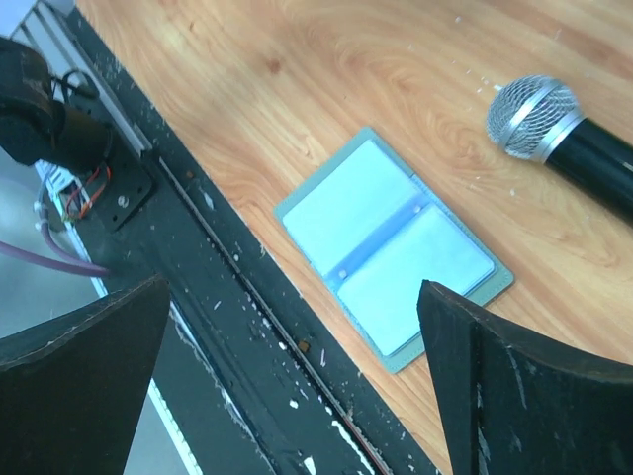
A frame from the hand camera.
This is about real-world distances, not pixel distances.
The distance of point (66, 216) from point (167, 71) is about 193 millimetres.
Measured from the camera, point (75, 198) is 464 millimetres away.
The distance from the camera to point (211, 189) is 395 millimetres.
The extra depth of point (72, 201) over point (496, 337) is 375 millimetres.
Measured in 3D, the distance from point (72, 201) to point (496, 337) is 491 millimetres.
